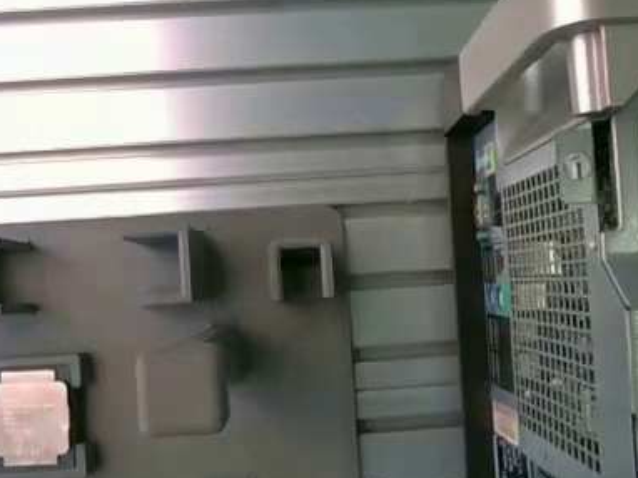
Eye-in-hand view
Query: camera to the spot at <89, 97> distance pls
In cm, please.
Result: About 37.1 centimetres.
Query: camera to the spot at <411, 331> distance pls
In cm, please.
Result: About 36.8 centimetres.
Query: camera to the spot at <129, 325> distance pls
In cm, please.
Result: About 35.7 centimetres.
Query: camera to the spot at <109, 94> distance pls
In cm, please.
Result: About 37.1 centimetres.
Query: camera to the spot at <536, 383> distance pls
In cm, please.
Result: About 28.2 centimetres.
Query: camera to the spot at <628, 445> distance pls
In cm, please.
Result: About 20.2 centimetres.
